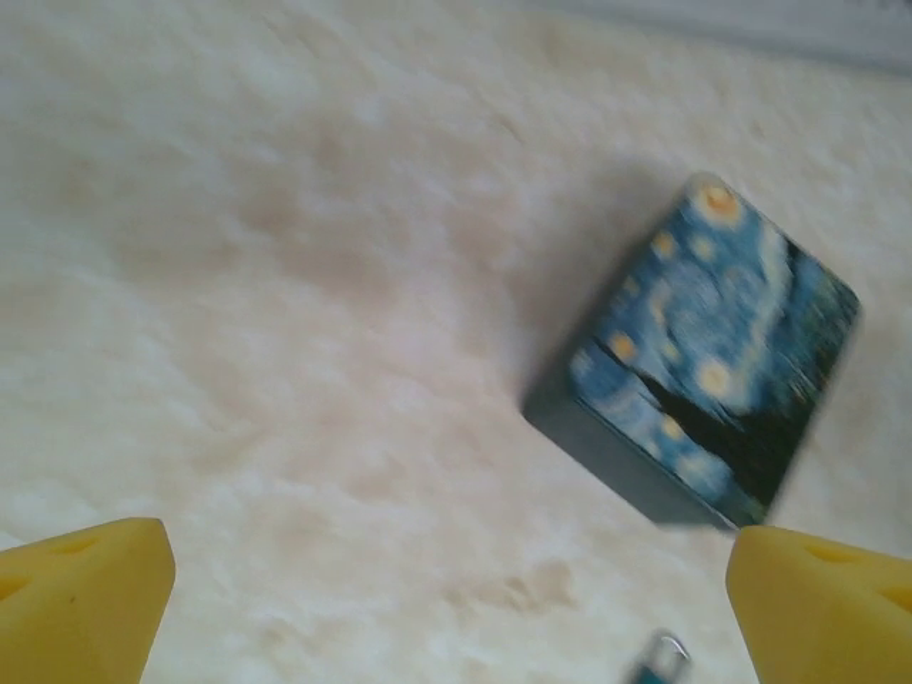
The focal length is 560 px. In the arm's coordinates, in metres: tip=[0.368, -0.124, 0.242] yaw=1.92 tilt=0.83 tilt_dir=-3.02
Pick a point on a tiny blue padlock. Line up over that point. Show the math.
Tiny blue padlock: pixel (666, 661)
Spot straight below the gripper: (345, 549)
Offset right in the image: about 0.189 m
Offset up in the image: about -0.060 m
Image right, in the arm's axes = (cos(yaw), sin(yaw)) = (cos(1.92), sin(1.92)) = (-0.342, 0.940)
Image up, in the arm's axes = (-sin(yaw), cos(yaw)) = (-0.940, -0.342)
Move = offset right * image right + offset up * image up = 0.189 * (-0.342, 0.940) + (-0.060) * (-0.940, -0.342) = (-0.008, 0.198) m
Goal = tip + move = (0.368, -0.124) + (-0.008, 0.198) = (0.360, 0.074) m
Distance to move = sqrt((-0.008)^2 + 0.198^2) = 0.198 m
Lined up already (within 0.02 m)? 0.198 >= 0.02, so no
